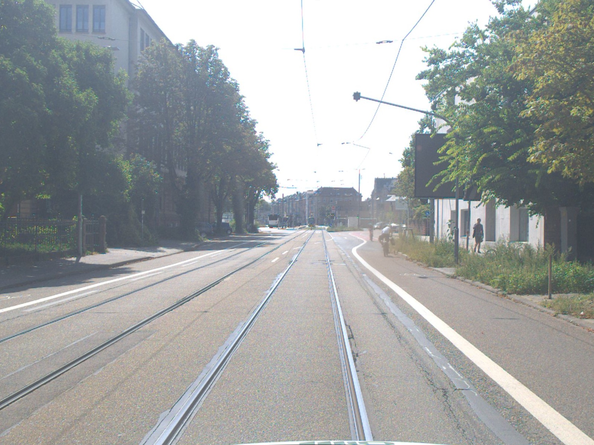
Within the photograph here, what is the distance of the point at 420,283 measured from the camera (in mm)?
15945

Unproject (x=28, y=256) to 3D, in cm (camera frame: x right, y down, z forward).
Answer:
(-979, 117, 2221)

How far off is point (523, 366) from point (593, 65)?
295 inches

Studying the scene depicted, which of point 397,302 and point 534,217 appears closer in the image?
point 397,302

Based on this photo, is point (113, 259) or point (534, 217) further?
point (534, 217)

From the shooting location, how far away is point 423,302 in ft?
39.1

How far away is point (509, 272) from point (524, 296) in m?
1.87

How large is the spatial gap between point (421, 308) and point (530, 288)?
13.8 ft

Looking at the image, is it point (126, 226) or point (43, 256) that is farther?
point (126, 226)

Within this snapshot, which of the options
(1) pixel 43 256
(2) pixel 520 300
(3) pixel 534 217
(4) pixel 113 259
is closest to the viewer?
(2) pixel 520 300

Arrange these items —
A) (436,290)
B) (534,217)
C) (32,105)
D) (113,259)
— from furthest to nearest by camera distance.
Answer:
(534,217), (113,259), (32,105), (436,290)

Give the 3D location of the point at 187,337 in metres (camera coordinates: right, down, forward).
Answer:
(-1.47, 1.47, 8.13)

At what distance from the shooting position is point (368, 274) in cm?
1825

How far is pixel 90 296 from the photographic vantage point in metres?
12.9

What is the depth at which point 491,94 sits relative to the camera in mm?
23560

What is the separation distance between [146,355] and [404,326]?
3.99m

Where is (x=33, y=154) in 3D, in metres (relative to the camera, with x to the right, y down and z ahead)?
(-8.24, -2.02, 18.99)

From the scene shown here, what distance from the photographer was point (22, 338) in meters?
8.36

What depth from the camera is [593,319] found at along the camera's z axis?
1003 centimetres

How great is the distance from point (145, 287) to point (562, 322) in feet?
29.6

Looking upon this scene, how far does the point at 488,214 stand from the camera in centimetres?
4010

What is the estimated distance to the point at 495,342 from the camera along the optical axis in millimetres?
7915

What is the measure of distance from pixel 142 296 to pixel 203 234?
44295 mm
